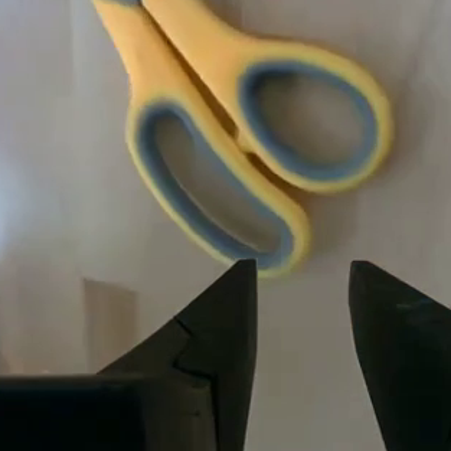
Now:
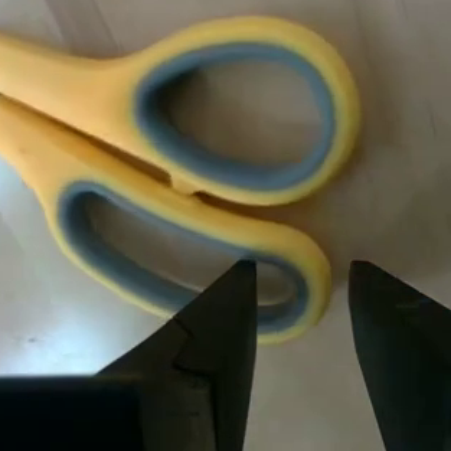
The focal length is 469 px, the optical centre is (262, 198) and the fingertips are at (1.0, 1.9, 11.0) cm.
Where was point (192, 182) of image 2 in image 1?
[252, 145]
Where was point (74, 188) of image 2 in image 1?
[164, 102]
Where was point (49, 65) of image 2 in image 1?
[194, 10]
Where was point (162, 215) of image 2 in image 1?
[219, 154]
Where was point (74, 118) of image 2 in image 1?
[191, 57]
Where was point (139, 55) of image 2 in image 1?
[260, 42]
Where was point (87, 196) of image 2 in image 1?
[169, 114]
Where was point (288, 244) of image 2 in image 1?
[293, 216]
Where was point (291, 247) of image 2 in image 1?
[294, 219]
